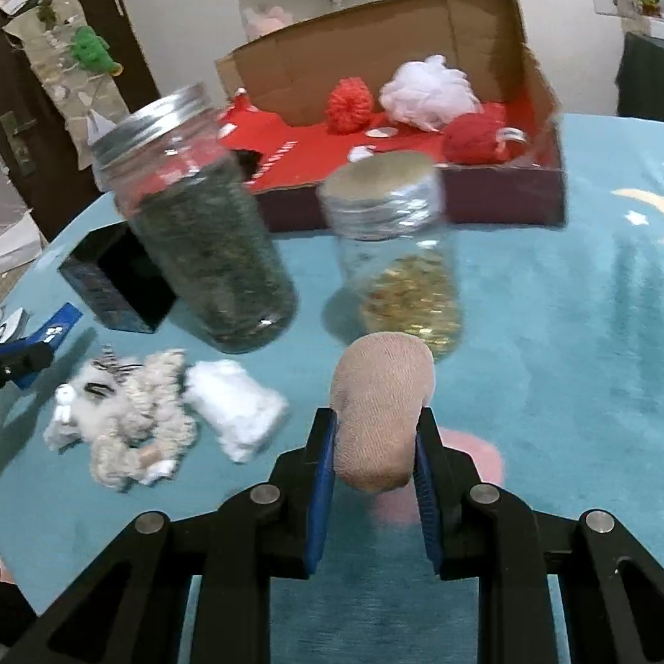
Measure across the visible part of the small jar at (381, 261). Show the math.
Real size: about 4.0 cm
Edge pixels: (342, 270), (451, 246)
Apparent size = sqrt((451 - 342)^2 + (270 - 246)^2) = 112 px
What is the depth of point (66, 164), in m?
0.981
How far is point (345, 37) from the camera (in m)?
0.351
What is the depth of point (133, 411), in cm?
15.8
